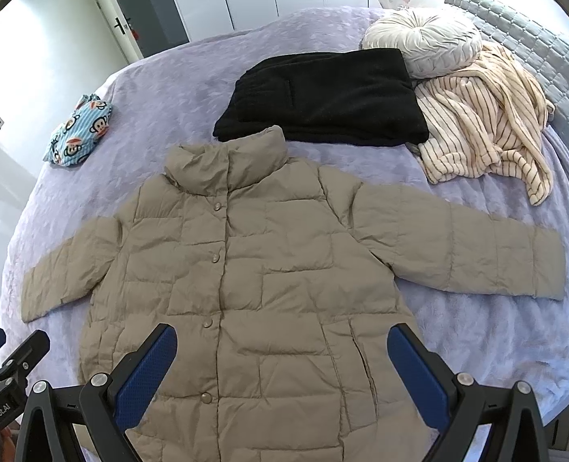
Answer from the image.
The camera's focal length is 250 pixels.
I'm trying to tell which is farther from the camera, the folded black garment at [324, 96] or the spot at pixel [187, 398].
The folded black garment at [324, 96].
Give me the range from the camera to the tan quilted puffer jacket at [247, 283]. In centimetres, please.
33.9 centimetres.
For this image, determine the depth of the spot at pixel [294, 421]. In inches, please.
9.0 inches.
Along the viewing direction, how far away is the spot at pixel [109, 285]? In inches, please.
14.0 inches.
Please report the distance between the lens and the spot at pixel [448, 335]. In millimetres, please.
314 millimetres.
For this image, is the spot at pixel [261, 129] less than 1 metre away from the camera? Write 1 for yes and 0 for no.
1
